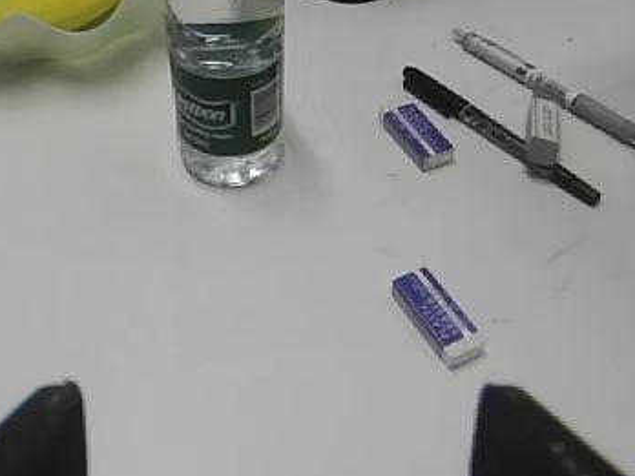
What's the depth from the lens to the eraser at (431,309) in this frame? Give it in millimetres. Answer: Approx. 420 millimetres.
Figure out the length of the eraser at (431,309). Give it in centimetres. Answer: Approx. 5.0 centimetres.
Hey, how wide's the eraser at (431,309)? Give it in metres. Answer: Approx. 0.022 metres.
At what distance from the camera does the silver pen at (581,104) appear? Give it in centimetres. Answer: Approx. 52.1 centimetres.
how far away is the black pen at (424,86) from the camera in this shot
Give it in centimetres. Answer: Approx. 53.4 centimetres.
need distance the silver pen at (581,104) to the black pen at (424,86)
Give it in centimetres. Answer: Approx. 9.0 centimetres.
